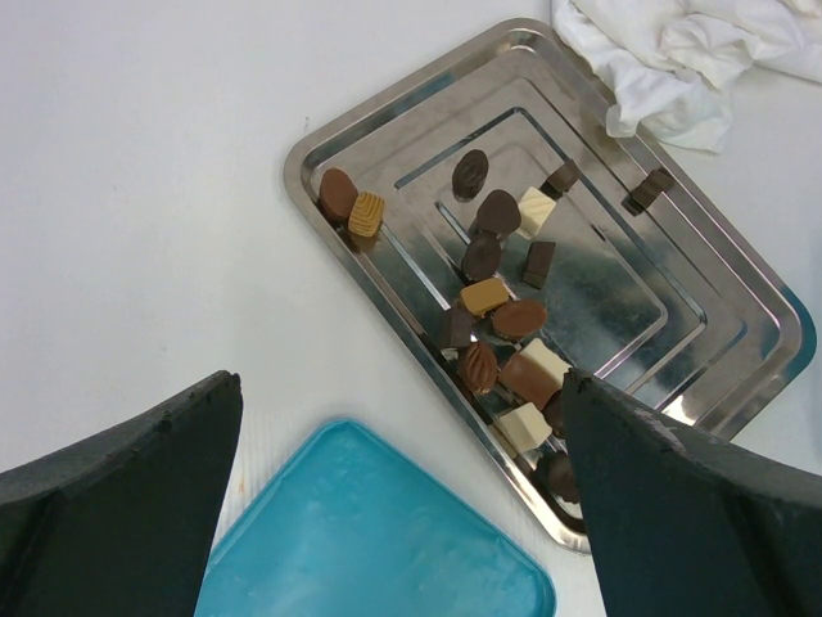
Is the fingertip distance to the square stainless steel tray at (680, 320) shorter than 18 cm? Nope.
